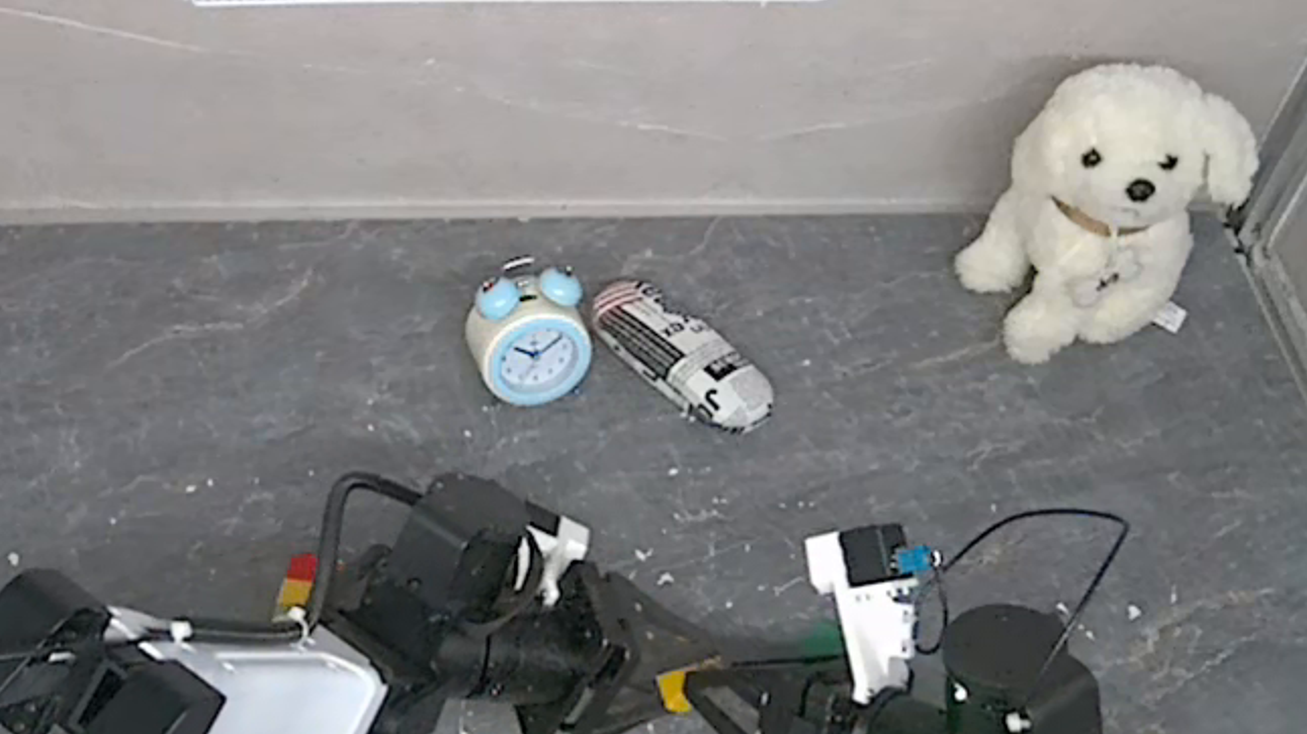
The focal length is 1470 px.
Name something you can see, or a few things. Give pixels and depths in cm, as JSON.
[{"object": "blue alarm clock", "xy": [531, 334], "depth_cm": 106.2}, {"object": "white plush dog", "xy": [1093, 231], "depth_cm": 106.1}]
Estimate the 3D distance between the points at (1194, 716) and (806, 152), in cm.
51.7
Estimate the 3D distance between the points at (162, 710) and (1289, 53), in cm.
103.6
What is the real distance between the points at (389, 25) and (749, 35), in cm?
27.7
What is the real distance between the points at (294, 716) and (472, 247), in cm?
62.8
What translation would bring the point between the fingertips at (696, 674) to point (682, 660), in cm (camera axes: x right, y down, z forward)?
-1.4, -1.7, -4.1
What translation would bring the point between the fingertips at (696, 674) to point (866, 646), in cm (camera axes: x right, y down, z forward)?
7.6, -3.7, -10.0
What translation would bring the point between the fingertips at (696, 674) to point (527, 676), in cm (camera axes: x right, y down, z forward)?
-10.4, -1.6, -7.7
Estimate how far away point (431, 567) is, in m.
0.750
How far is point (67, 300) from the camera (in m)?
1.182
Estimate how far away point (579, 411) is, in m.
1.110
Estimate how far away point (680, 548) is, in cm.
103.0
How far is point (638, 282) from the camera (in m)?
1.155
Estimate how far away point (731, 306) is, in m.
1.180
